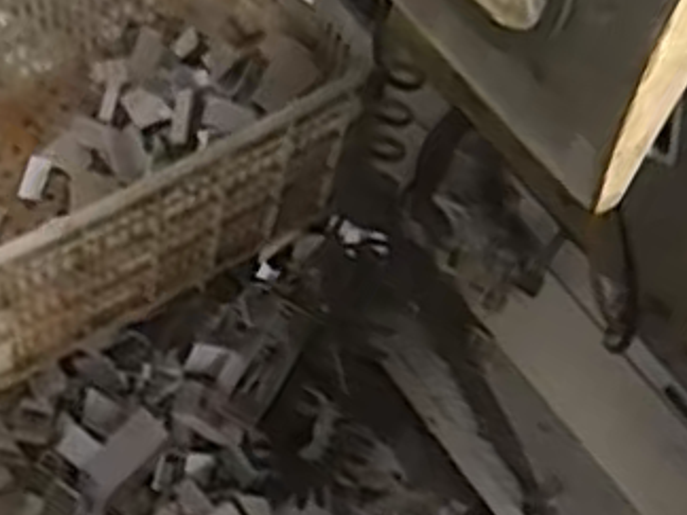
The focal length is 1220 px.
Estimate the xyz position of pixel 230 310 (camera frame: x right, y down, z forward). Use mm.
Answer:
(-132, 62, 1418)

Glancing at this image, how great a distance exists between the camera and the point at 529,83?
690mm

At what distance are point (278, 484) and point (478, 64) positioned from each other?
2.489 ft

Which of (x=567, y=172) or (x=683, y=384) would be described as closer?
(x=567, y=172)

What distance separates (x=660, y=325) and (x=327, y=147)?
0.454 meters

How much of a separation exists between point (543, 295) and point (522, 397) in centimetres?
12.4

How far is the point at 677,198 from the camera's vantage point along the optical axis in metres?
0.875

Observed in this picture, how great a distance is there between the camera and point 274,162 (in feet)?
4.063

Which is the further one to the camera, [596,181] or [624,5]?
[596,181]

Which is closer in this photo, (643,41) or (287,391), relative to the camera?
(643,41)

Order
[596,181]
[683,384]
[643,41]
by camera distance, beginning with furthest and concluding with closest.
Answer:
[683,384] → [596,181] → [643,41]

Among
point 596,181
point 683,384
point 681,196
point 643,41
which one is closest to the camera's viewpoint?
point 643,41

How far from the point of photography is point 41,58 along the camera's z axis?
4.535 ft

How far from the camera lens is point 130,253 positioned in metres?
1.199

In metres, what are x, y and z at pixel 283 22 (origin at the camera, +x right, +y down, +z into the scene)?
(-0.067, -0.260, 1.361)

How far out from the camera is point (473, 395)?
54.33 inches

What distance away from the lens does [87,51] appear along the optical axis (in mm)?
1425

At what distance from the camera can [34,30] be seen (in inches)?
53.21

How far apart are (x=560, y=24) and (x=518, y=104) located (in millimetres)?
83

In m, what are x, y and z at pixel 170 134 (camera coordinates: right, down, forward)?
(-0.187, -0.132, 1.325)

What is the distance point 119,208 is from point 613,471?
584mm

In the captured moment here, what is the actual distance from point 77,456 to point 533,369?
536mm

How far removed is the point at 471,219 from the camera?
118.8 centimetres
